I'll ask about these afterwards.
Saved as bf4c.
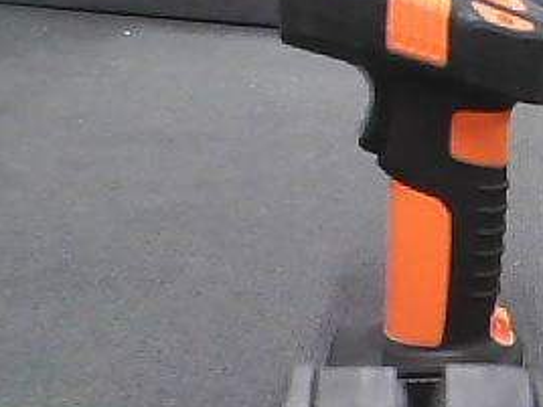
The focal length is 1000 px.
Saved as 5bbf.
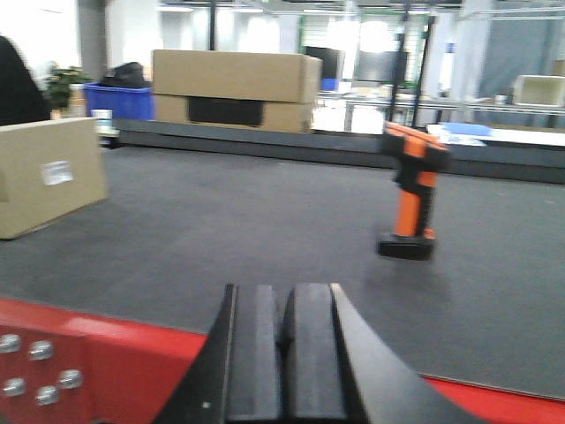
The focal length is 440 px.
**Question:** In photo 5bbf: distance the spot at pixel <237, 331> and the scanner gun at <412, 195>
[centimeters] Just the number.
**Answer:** 50.6

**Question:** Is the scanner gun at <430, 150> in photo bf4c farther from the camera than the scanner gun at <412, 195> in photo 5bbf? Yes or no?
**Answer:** no

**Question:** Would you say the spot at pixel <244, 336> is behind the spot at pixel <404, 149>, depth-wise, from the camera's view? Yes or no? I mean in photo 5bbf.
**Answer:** no

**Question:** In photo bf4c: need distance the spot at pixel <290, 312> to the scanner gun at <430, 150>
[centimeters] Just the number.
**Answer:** 14.8

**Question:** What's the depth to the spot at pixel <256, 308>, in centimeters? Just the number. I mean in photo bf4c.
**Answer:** 47.6

